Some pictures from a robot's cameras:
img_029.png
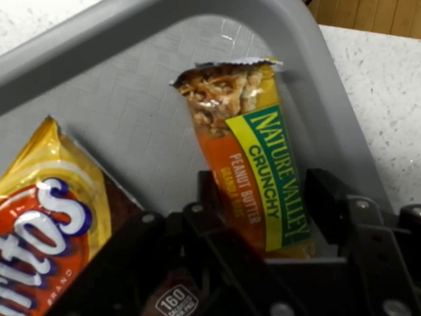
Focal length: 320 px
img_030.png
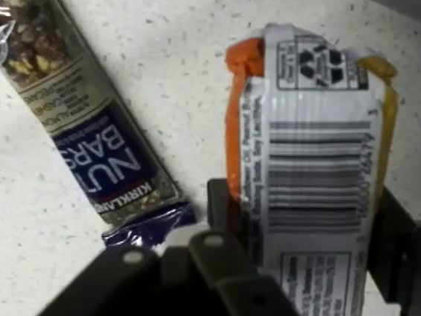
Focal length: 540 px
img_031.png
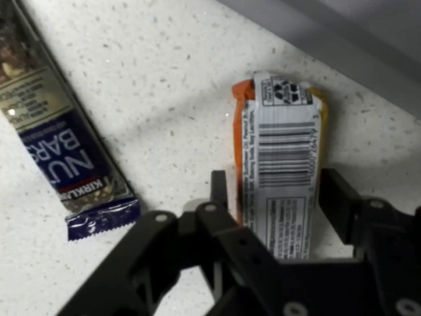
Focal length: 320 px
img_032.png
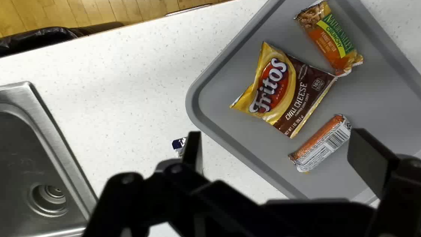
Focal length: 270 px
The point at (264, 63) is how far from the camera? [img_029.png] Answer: 13.8 centimeters
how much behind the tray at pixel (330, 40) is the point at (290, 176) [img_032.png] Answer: 14.0 centimeters
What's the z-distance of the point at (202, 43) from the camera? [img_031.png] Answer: 15.4 centimeters
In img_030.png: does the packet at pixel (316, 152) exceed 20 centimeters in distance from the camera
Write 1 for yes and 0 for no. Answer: 0
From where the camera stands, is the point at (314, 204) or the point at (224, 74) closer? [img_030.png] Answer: the point at (314, 204)
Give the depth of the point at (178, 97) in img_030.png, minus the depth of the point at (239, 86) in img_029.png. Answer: 10.3 centimeters
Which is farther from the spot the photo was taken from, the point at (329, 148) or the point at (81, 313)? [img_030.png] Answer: the point at (329, 148)
